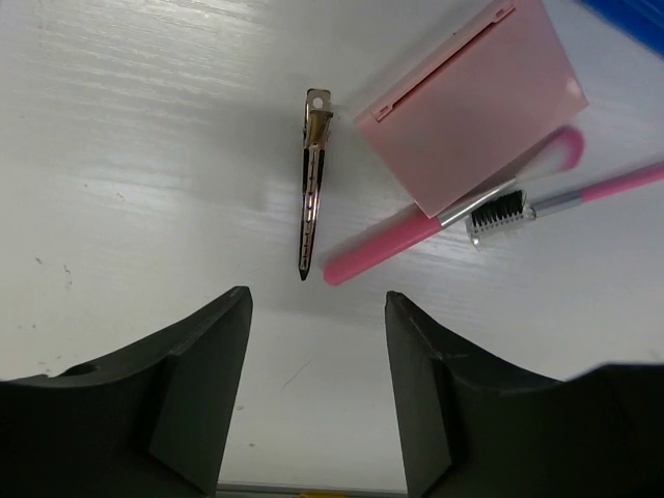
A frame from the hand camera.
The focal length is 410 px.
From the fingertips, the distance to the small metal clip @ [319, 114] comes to 69mm.
